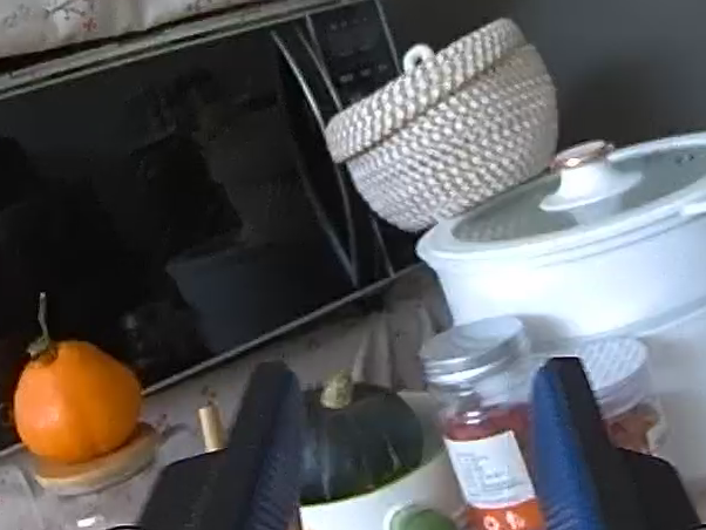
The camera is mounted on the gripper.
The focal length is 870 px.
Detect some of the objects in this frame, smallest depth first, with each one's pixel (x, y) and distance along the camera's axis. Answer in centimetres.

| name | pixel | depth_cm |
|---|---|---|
| glass jar | [617, 372] | 41.6 |
| orange pumpkin | [73, 402] | 46.1 |
| dark green pumpkin | [358, 439] | 49.8 |
| white woven basket | [467, 122] | 58.5 |

